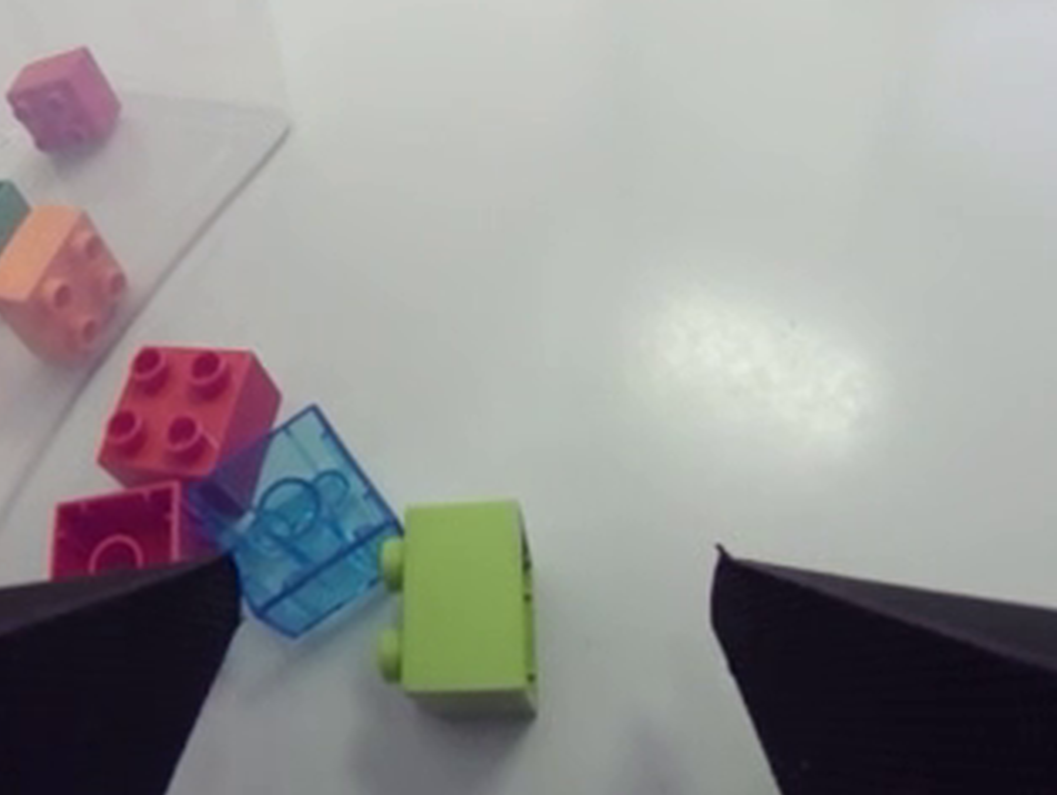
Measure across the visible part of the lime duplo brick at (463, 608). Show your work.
True span ≈ 2.1 cm
Opposite edges: (398, 608), (533, 608)
Span in pixels = 533 − 398 = 135 px
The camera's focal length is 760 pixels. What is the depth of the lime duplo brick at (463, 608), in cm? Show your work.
Distance = focal length × true span ÷ span in pixels = 760 × 2.1 ÷ 135 = 11.8 cm
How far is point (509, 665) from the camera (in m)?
0.109
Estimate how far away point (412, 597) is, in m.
0.117
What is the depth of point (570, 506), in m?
0.154
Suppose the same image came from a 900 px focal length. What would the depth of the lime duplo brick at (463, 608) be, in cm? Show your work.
Distance = focal length × true span ÷ span in pixels = 900 × 2.1 ÷ 135 = 14.0 cm
